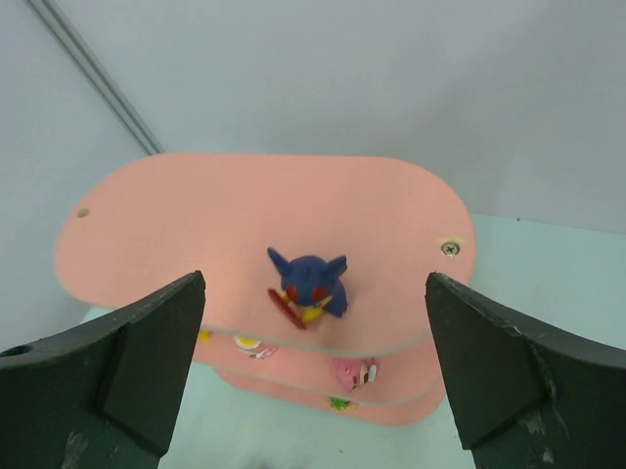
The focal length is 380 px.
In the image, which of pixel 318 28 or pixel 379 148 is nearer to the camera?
pixel 318 28

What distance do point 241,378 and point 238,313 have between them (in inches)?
14.12

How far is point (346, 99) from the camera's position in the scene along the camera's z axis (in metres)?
0.59

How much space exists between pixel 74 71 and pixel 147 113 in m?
0.14

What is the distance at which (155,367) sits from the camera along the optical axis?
0.10m

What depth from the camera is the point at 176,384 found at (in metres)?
0.12

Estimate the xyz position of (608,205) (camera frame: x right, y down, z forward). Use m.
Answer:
(0.452, -0.049, 0.586)

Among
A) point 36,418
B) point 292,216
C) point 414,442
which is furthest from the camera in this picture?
point 414,442

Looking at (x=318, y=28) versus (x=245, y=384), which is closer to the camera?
(x=318, y=28)

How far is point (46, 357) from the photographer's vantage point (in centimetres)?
7.0

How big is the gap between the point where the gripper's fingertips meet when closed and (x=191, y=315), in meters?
0.05

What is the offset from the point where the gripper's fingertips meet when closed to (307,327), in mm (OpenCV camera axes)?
(-6, 48, 123)

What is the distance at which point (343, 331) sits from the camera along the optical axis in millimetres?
264

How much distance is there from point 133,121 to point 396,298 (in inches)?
30.69

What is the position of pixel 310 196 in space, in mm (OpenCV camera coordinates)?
(-6, -36, 342)

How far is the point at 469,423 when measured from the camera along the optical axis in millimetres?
107

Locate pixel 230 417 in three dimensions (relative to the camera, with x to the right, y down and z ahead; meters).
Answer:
(-0.137, 0.285, 0.600)

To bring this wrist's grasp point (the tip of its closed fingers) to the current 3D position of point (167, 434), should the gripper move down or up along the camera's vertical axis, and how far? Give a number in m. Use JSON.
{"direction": "down", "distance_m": 0.043}

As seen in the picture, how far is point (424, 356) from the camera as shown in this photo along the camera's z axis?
39.9 cm

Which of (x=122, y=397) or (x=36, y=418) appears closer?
(x=36, y=418)

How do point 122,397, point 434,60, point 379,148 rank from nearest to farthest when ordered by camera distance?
point 122,397
point 434,60
point 379,148

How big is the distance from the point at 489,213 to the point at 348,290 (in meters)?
0.52

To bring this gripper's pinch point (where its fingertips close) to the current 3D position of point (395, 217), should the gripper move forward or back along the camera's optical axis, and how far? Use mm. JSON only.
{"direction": "forward", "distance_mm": 159}

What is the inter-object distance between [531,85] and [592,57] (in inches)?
2.55

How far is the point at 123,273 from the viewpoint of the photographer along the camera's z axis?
34.1cm

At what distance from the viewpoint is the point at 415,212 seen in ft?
1.01

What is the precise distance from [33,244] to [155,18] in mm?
466
